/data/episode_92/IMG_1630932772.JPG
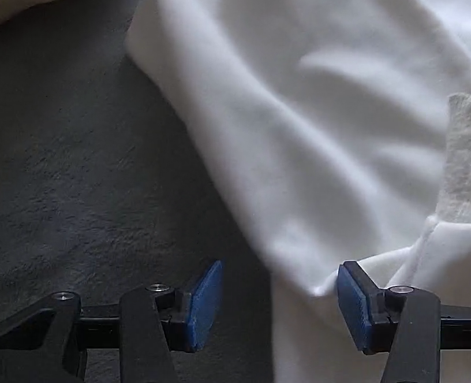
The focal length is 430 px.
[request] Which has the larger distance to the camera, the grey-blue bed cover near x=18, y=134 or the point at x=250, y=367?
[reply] grey-blue bed cover near x=18, y=134
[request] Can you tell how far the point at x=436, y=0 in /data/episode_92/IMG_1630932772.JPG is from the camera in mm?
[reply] 191
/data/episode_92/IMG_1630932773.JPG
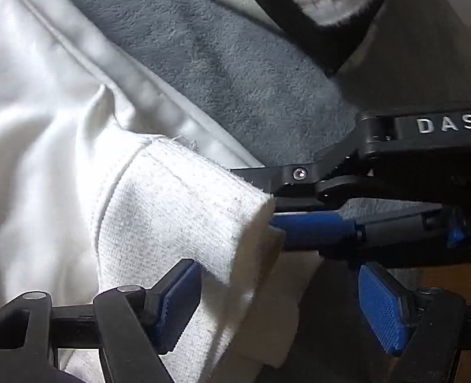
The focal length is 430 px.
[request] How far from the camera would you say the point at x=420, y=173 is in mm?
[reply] 140
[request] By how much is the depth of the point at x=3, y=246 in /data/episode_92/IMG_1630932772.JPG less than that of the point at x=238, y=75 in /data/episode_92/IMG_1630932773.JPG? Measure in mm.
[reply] 95
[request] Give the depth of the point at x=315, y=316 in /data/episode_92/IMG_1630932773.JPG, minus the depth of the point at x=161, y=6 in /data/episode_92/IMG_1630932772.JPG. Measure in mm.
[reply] 83
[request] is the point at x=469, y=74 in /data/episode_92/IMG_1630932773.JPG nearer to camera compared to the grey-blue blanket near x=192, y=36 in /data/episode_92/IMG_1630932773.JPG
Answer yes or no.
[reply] No
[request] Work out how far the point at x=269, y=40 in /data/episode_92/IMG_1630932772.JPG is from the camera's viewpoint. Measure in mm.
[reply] 177
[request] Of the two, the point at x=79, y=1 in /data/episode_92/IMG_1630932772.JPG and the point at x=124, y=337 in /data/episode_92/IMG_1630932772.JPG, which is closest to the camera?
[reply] point at x=124, y=337 in /data/episode_92/IMG_1630932772.JPG
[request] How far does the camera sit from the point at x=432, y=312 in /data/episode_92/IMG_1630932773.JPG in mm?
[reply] 87
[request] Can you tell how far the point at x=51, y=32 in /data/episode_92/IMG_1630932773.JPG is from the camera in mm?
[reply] 227
